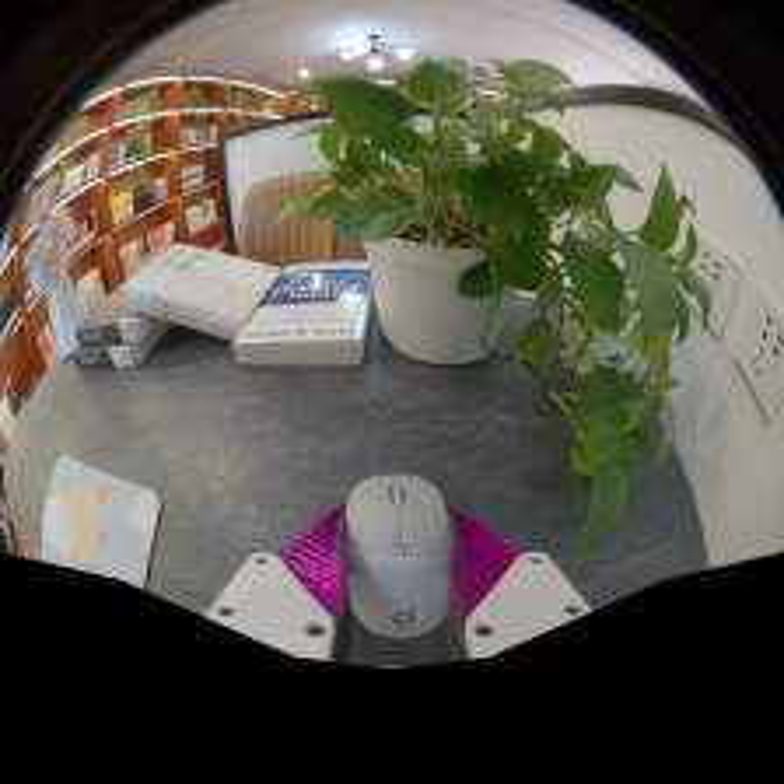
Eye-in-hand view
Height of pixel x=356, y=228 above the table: 15.3 cm.
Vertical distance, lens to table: 19.6 cm.
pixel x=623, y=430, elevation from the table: 6.8 cm.
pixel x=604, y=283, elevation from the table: 15.2 cm.
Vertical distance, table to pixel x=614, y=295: 14.9 cm.
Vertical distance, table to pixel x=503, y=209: 17.1 cm.
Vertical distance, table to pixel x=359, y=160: 19.1 cm.
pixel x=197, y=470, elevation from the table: 0.0 cm.
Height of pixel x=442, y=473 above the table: 0.0 cm.
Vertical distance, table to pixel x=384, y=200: 16.8 cm.
